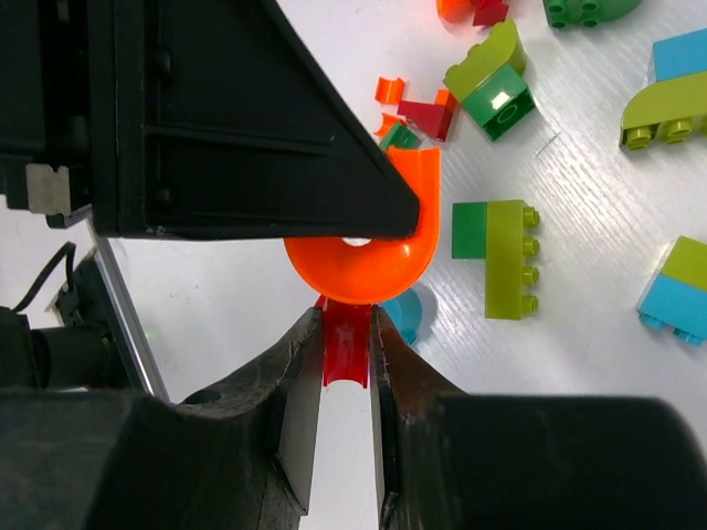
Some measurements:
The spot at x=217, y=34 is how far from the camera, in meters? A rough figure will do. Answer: around 0.10 m
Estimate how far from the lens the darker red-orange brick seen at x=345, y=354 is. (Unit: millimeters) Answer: around 147 mm
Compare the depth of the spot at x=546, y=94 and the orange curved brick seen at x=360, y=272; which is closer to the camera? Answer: the orange curved brick seen at x=360, y=272
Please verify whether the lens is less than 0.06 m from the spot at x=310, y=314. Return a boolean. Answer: false
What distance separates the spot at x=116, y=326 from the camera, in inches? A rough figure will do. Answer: around 17 in
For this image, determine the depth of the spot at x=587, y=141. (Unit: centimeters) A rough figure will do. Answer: around 24 cm
